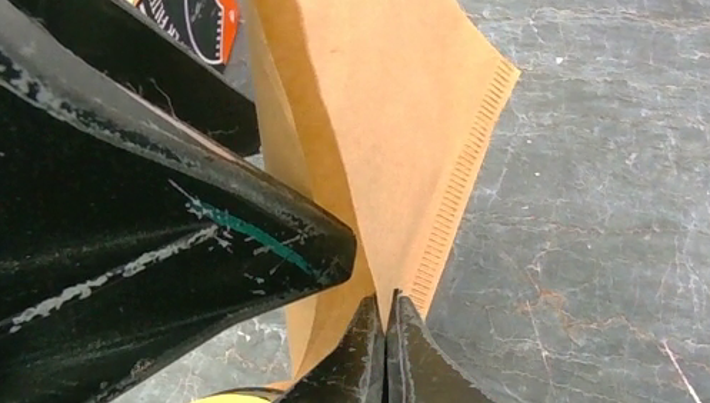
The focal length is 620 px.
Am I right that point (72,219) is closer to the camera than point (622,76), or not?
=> yes
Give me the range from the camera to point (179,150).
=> 9.1 cm
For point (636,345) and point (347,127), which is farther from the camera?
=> point (636,345)
